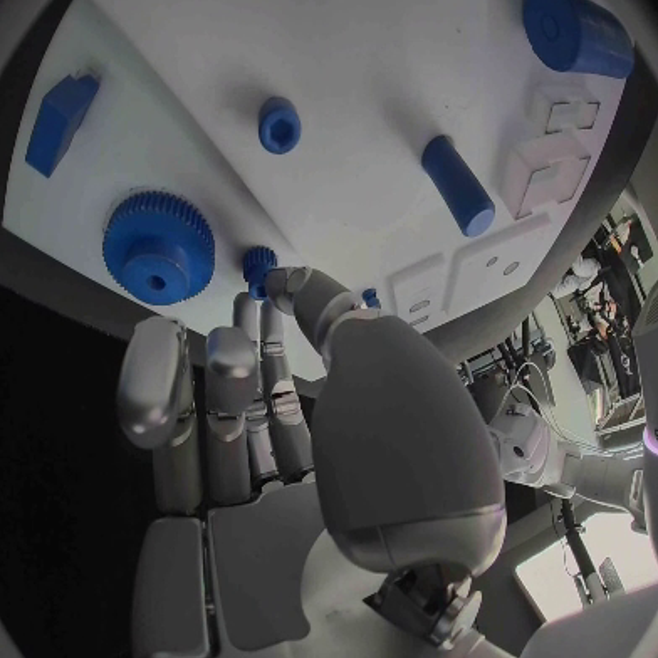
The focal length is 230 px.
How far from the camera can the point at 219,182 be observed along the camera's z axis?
0.287ft

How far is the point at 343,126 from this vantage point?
0.238 feet

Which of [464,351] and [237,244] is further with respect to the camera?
[464,351]

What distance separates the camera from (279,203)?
9.1cm

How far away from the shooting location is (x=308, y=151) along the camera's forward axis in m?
0.077

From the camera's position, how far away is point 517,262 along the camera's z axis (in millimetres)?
199

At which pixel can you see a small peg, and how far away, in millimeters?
(279, 125), 57 millimeters

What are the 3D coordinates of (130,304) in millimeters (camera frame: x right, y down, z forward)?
(-134, -16, 118)

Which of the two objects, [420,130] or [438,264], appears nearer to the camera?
[420,130]

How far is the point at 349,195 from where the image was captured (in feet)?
0.324

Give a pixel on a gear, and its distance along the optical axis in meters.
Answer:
(158,247), 0.083 meters

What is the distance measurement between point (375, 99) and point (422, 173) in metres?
0.042

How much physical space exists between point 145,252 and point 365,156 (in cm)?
10.1

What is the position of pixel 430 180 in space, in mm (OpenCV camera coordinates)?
(51, -61, 101)

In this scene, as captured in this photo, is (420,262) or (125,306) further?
(420,262)

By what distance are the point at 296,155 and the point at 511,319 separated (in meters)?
0.570

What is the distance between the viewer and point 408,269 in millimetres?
180

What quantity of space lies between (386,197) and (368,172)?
18mm

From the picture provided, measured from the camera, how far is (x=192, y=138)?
69 mm
